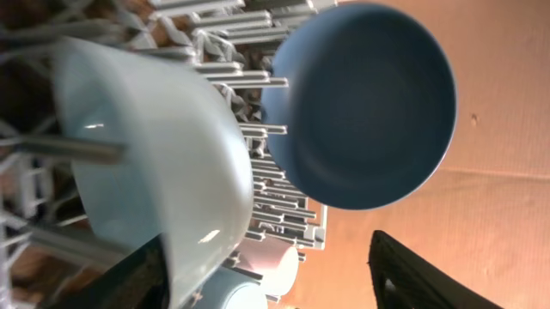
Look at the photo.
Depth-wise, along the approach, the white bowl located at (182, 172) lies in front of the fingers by 1.5 cm.
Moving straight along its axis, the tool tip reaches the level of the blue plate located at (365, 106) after 22.1 cm.
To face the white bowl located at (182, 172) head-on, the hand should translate 3.2 cm to the left and 2.3 cm up.
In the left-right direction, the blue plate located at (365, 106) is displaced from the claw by 9.8 cm to the right.
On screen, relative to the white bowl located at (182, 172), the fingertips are lower.
